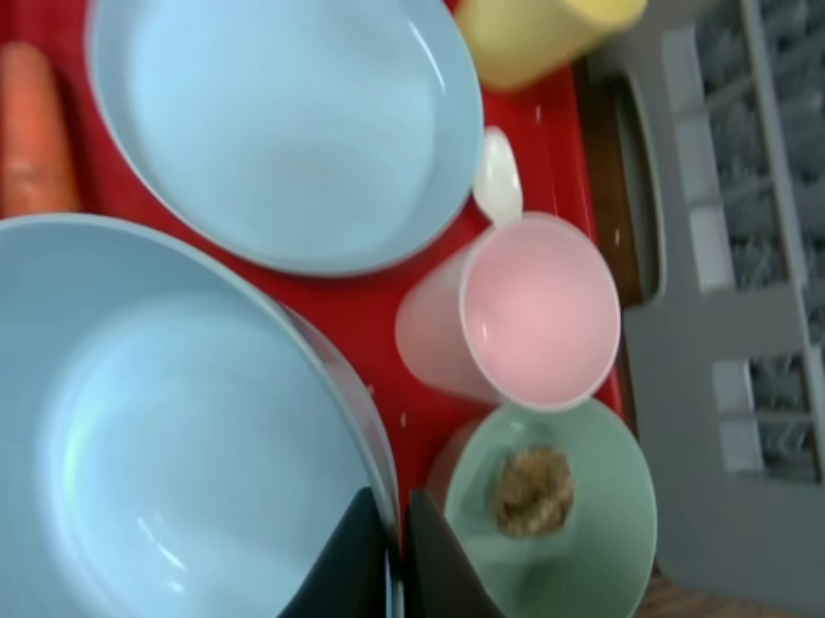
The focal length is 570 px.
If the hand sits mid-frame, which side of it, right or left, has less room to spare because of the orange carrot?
left
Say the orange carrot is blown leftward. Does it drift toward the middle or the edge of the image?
the edge
